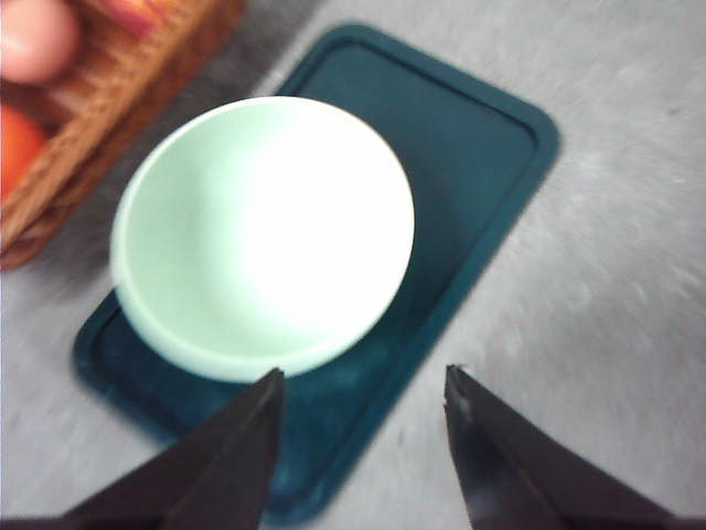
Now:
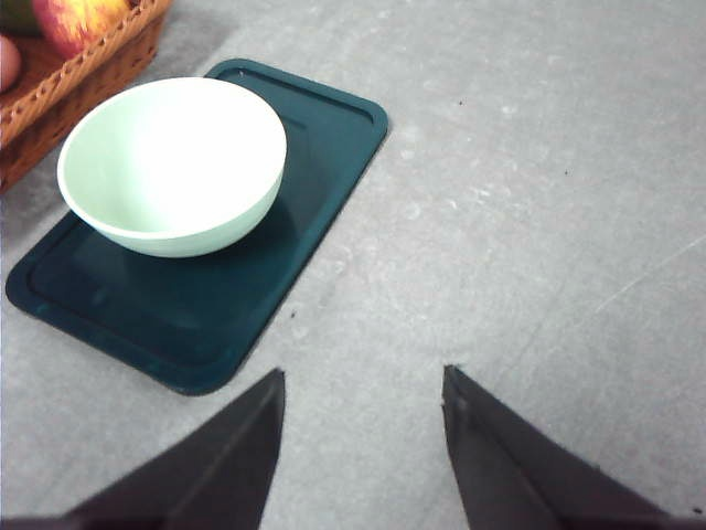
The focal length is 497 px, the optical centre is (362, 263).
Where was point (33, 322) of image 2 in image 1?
[100, 405]
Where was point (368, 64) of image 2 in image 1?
[538, 34]
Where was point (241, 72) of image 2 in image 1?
[355, 45]
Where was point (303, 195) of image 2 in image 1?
[427, 259]
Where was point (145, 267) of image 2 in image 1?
hidden
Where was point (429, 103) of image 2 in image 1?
[624, 109]
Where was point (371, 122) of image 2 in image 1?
[532, 140]
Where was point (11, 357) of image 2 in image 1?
[77, 447]
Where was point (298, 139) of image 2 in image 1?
[428, 164]
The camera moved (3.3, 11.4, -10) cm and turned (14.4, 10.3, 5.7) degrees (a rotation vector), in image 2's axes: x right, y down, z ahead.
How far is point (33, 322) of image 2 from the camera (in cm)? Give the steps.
Match in image 1: (100, 405)
Lens distortion: small
Without the rotation = (100, 405) rotated by (-14.4, -10.3, -5.7) degrees = (-47, 624)
Disparity in y = 624 - 322 = 302 px
Pixels from centre = 624 - 263 = 361 px
Depth = (focal length * move down - pixels from centre * move ahead) / disparity = (497 * 11.4 - 361 * (-10)) / 302 = (5665.8 - (-3610)) / 302 = 9275.8 / 302 = 30.7 cm
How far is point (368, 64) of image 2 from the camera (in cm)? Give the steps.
Match in image 1: (538, 34)
Lens distortion: small
Without the rotation = (538, 34) rotated by (-14.4, -10.3, -5.7) degrees = (418, 168)
Disparity in y = 168 - 64 = 104 px
Pixels from centre = 168 - 263 = -95 px
Depth = (focal length * move down - pixels from centre * move ahead) / disparity = (497 * 11.4 - (-95) * (-10)) / 104 = (5665.8 - 950) / 104 = 4715.8 / 104 = 45.3 cm
